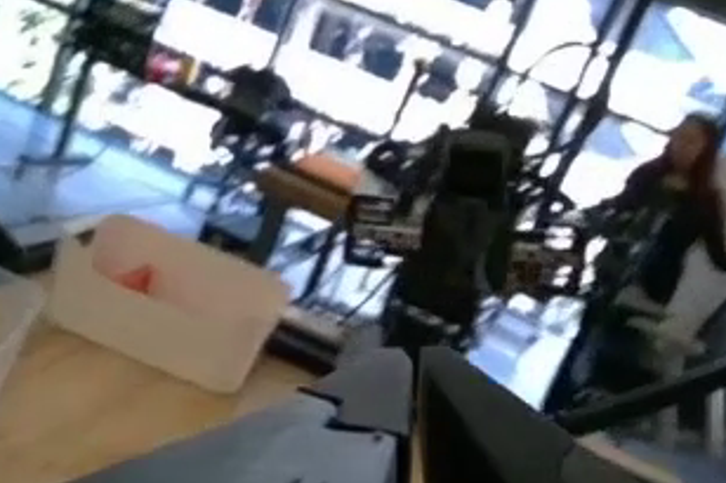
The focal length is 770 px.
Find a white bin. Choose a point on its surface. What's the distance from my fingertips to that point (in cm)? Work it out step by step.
Where the fingertips would meet: pixel (415, 384), depth: about 11.0 cm
White bin: pixel (192, 326), depth: about 62.5 cm
Forward = object depth - fingertip depth = 62.5 - 11.0 = 51.5 cm
Right of the fingertips: about -13.5 cm
Down from the fingertips: about 4.3 cm
Straight-line distance = sqrt(forward^2 + right^2 + down^2) = sqrt(51.5^2 + (-13.5)^2 + 4.3^2) = 53.4 cm
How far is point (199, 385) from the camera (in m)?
0.64
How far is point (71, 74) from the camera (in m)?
4.38
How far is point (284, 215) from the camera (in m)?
2.15
